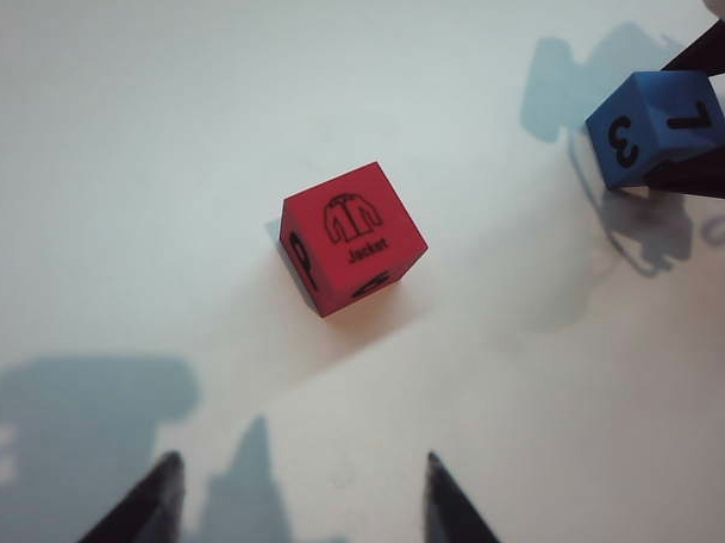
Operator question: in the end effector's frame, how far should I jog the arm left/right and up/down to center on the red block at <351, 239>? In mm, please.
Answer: right: 6, then down: 34
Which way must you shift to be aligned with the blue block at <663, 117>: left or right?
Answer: right
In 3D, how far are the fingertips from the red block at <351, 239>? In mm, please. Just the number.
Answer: 161
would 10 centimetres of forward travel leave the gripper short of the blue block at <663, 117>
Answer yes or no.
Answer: Yes
